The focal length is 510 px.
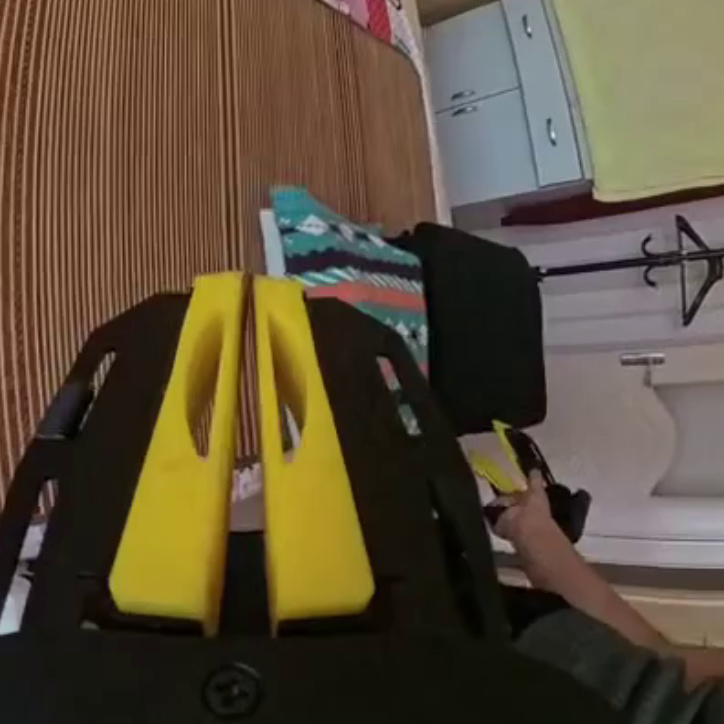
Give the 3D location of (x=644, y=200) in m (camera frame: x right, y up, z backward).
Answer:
(1.160, 0.598, -1.863)

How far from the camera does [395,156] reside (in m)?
0.970

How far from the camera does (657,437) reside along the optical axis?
2273 mm

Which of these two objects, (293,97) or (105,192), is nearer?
(105,192)

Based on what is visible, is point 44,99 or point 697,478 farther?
point 697,478

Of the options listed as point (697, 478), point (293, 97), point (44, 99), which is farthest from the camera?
point (697, 478)

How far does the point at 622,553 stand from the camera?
244.4 centimetres

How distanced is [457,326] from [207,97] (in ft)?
1.692

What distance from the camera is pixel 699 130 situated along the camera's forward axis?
5.330 ft

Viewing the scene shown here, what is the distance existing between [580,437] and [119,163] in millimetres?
2453

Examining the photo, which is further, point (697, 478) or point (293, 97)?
point (697, 478)

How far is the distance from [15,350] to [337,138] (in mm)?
626

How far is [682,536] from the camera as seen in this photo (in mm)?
2273

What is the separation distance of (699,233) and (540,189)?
2.464 ft

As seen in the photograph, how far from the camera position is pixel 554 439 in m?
2.505

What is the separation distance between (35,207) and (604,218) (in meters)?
2.223

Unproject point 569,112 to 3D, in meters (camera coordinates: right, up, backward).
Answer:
(0.809, 0.885, -1.707)

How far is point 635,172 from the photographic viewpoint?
5.794 feet

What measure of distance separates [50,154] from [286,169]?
363 millimetres

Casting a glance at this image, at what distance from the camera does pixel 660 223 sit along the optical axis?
1946 mm

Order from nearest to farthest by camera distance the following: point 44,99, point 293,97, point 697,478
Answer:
point 44,99
point 293,97
point 697,478

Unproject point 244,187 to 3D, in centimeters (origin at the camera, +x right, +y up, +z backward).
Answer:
(-15.1, 22.8, -63.2)

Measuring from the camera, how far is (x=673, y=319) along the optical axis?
2.071m
